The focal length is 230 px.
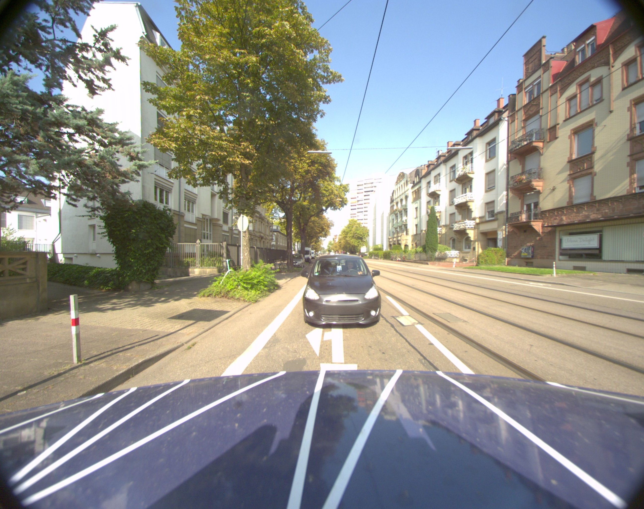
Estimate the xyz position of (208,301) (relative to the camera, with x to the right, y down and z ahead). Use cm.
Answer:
(-380, 147, 749)

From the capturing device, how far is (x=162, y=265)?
8861mm

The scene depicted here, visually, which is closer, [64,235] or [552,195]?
[552,195]

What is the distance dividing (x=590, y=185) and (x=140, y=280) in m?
27.8

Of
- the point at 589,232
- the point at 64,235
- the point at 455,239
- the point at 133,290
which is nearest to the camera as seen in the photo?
the point at 133,290

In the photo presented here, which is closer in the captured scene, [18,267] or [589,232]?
[18,267]

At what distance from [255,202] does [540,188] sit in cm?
2439

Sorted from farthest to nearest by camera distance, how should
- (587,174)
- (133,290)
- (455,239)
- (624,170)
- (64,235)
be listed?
(455,239) → (64,235) → (587,174) → (624,170) → (133,290)

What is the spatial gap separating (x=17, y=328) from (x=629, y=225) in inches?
1083

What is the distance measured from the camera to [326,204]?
3003 cm

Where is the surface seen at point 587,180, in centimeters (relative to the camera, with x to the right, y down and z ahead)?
(1943, -562, 1663)

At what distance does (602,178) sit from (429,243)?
15.0 metres

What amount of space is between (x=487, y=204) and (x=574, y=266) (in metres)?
11.7

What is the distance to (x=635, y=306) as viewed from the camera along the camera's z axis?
7242 mm

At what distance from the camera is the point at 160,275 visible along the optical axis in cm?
869

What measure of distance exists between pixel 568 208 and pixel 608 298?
13528mm

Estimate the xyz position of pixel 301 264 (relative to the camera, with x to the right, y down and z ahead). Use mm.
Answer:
(-2230, 724, 22584)

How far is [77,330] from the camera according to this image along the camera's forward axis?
470cm

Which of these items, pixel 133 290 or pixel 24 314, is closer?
pixel 24 314

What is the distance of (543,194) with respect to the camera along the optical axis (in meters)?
19.7

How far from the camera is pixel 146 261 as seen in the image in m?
7.88

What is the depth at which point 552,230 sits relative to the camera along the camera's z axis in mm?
18967

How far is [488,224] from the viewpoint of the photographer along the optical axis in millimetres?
25926
